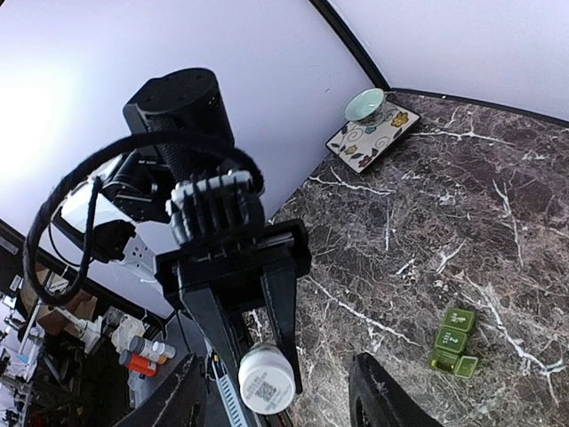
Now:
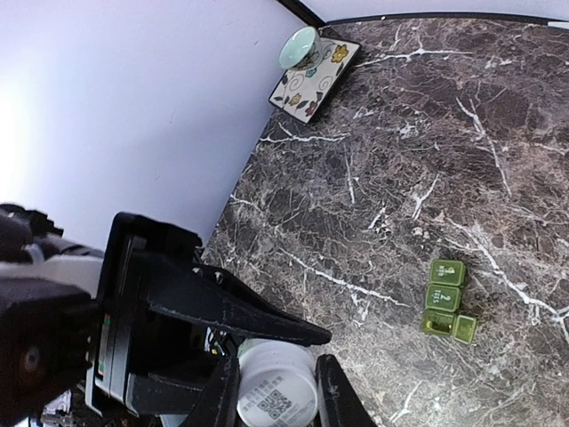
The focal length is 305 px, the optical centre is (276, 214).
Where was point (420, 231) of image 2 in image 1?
[440, 284]
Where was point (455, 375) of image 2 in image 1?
[449, 411]
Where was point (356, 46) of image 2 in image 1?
[417, 117]
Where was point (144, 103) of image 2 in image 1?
hidden
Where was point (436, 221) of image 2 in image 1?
[456, 278]
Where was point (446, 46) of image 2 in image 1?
[493, 134]
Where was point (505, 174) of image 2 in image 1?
[521, 249]
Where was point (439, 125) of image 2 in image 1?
[474, 200]
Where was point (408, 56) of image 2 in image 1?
[459, 136]
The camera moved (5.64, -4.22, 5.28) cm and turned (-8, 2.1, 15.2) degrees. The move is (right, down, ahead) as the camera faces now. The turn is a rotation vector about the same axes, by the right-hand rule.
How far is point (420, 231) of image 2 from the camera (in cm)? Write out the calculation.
Match in image 1: (440, 284)
Lens distortion: too large to triangulate
Depth by eye ≈ 37.1 cm
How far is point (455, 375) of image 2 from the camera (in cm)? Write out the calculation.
Match in image 1: (449, 411)
Lens distortion: too large to triangulate
Depth by eye ≈ 27.4 cm
